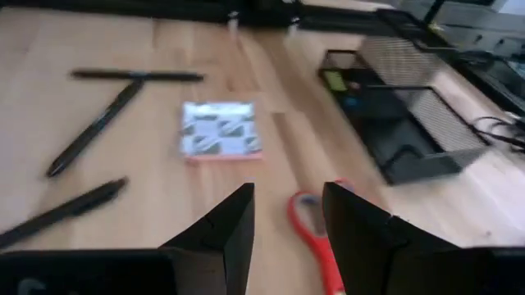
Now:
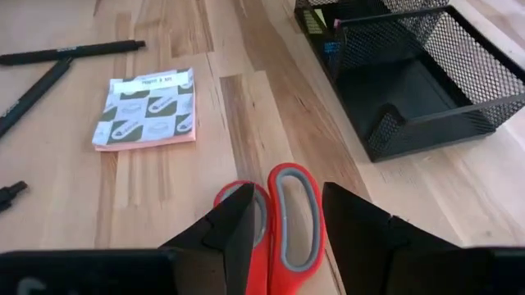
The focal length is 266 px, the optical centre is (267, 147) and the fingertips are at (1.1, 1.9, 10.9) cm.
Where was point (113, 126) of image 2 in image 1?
[195, 140]
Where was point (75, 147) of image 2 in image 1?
[162, 154]
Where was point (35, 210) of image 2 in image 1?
[135, 204]
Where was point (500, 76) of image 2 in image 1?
[464, 136]
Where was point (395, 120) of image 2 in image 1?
[413, 156]
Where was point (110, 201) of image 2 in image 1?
[200, 201]
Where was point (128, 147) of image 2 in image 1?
[211, 158]
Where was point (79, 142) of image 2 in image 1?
[166, 151]
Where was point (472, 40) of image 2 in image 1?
[446, 111]
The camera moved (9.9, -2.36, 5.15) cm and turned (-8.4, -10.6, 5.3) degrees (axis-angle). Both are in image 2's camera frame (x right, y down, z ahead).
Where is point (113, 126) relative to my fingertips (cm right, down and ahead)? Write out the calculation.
Same point in image 1: (195, 140)
Lens distortion: small
With the camera's turn undone = (195, 140) rotated by (8.4, 10.6, -5.3) degrees = (243, 106)
Shift in x = 243 - 113 = 130 px
Pixels from centre = 243 - 267 = -24 px
Depth = (focal length × move right - pixels from centre × move ahead) / shift = (266 × 9.9 - (-24) × 5.15) / 130 = (2633.4 - (-123.6)) / 130 = 2757 / 130 = 21.2 cm
Right of the camera = (x - centre x) × depth / focal length = (113 - 267) × 21.2 / 266 = -12.3 cm
Down from the camera = (y - centre y) × depth / focal length = (126 - 147) × 21.2 / 266 = -1.7 cm
Offset = (right, down, depth) - fingertips = (-12.3, -1.7, 21.2) - (1.1, 1.9, 10.9) = (-13.4, -3.6, 10.3) cm
Would closing now pinch that exact spot? no
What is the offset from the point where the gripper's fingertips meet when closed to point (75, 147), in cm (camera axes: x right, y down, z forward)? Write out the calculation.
Same point in image 1: (162, 154)
Lens distortion: small
With the camera's turn undone = (162, 154) rotated by (8.4, 10.6, -5.3) degrees = (215, 122)
Shift in x = 215 - 75 = 140 px
Pixels from centre = 215 - 267 = -52 px
Depth = (focal length × move right - pixels from centre × move ahead) / shift = (266 × 9.9 - (-52) × 5.15) / 140 = (2633.4 - (-267.8)) / 140 = 2901.2 / 140 = 20.7 cm
Right of the camera ≈ -15.2 cm
Down from the camera ≈ 0.0 cm
Offset = (right, down, depth) - fingertips = (-15.2, 0.0, 20.7) - (1.1, 1.9, 10.9) = (-16.3, -1.9, 9.8) cm
Would closing now pinch that exact spot? no
